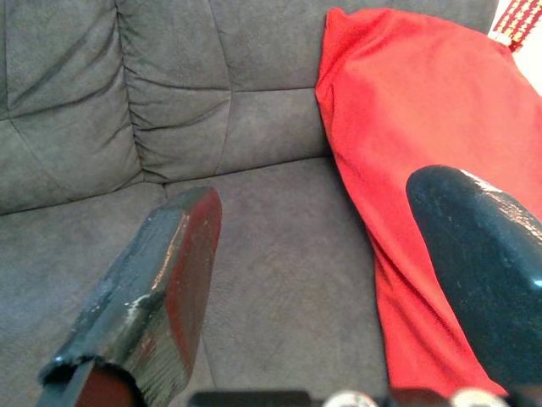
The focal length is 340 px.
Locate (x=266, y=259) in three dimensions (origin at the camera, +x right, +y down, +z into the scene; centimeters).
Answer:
(-0.5, 8.2, 44.7)

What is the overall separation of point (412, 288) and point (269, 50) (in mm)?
372

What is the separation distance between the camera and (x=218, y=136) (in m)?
0.537

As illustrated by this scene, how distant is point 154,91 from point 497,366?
19.82 inches

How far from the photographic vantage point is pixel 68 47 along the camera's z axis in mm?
423

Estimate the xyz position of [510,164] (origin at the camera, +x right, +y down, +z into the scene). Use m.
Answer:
(0.297, -0.040, 0.422)

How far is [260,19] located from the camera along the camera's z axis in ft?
1.566

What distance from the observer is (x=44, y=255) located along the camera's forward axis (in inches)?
16.62

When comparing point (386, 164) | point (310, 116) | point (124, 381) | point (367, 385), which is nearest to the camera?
point (124, 381)

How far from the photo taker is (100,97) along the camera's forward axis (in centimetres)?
46.6

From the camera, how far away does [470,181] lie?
0.081m

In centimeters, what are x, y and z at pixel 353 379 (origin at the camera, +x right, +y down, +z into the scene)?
(8.7, 19.1, 35.6)

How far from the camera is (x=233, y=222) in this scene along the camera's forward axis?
494 millimetres

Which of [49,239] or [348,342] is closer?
[348,342]

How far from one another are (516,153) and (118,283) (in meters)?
0.511

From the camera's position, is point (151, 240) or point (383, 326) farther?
point (383, 326)

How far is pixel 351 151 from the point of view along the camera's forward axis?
1.583 feet

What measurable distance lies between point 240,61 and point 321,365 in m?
0.408

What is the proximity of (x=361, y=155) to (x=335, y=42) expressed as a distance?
0.180 m

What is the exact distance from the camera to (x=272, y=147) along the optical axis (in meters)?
0.567

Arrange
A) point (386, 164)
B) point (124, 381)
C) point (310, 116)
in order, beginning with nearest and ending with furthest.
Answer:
point (124, 381), point (386, 164), point (310, 116)

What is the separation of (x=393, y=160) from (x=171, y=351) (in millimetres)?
417

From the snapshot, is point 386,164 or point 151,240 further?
point 386,164
